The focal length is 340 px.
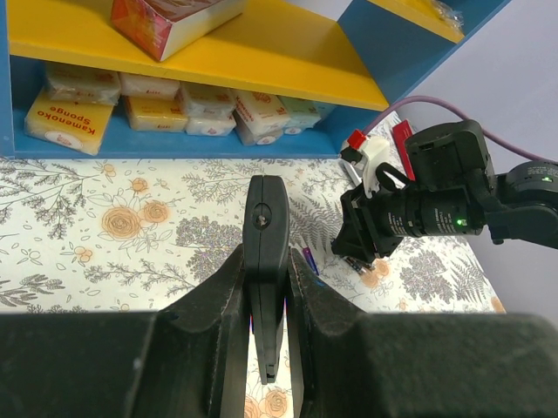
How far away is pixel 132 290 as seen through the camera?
13.40 inches

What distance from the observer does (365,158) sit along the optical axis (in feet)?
1.32

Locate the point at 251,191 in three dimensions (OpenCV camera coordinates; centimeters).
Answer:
(-0.6, -0.6, 10.5)

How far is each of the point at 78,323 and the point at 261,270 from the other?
67 mm

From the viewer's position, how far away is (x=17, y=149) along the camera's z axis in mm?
337

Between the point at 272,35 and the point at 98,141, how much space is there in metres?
0.26

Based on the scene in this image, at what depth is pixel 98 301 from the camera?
32.0 centimetres

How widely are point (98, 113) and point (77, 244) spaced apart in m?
0.15

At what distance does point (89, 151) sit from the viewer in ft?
1.21

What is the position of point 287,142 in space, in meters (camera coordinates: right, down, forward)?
(0.025, -0.117, 0.572)

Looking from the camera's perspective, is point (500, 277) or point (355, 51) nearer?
point (355, 51)

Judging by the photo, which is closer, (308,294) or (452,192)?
(308,294)

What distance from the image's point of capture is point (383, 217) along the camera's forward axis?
41.5 centimetres

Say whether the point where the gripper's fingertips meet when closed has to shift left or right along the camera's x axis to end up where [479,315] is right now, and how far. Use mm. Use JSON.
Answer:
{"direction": "right", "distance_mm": 22}

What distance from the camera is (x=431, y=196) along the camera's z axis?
372mm

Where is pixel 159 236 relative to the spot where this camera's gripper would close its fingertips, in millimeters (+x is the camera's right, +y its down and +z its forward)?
(-126, 9, 235)

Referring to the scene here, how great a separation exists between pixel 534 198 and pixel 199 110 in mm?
377

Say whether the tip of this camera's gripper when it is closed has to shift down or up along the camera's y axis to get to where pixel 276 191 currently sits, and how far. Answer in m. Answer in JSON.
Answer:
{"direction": "up", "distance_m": 0.024}

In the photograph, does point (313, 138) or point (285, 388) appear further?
point (313, 138)

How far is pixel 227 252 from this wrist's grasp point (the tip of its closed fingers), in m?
0.28

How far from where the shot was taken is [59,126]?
1.121 feet

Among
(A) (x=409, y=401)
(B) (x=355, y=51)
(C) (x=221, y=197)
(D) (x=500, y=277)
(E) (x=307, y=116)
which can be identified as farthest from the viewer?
(D) (x=500, y=277)

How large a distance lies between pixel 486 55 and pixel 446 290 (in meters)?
0.56

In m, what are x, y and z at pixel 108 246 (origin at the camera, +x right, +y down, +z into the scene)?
(-0.168, 0.035, 0.350)

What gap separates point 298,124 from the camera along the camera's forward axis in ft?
1.80

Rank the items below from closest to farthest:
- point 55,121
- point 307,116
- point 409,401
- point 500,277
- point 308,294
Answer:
point 409,401 → point 308,294 → point 55,121 → point 307,116 → point 500,277

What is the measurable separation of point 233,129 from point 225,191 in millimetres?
108
